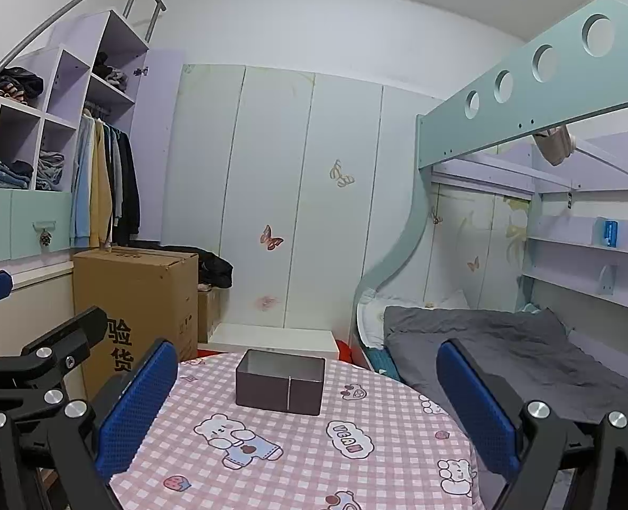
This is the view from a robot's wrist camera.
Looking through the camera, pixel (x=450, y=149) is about 1.302 m away.
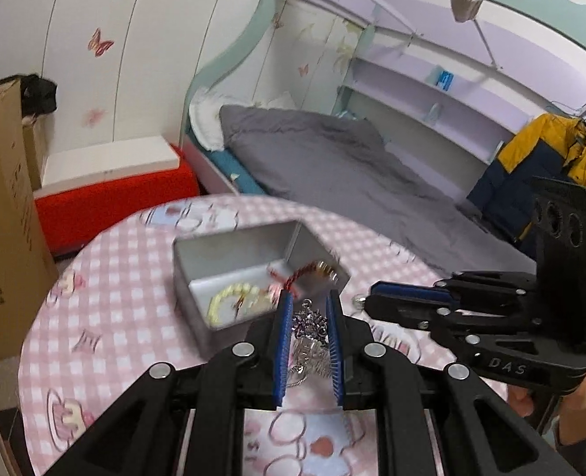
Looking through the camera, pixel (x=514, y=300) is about 0.133 m away.
